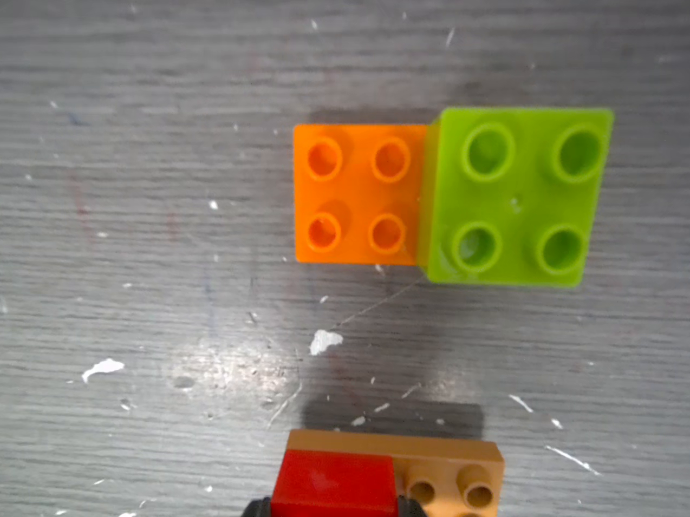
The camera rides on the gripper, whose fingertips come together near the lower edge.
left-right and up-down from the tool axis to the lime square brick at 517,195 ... 3.2 cm to the right; 7.5 cm up
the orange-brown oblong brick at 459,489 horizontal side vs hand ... Right
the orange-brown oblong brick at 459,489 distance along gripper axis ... 0.8 cm
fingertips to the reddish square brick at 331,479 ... 1.0 cm
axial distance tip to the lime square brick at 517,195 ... 0.8 cm
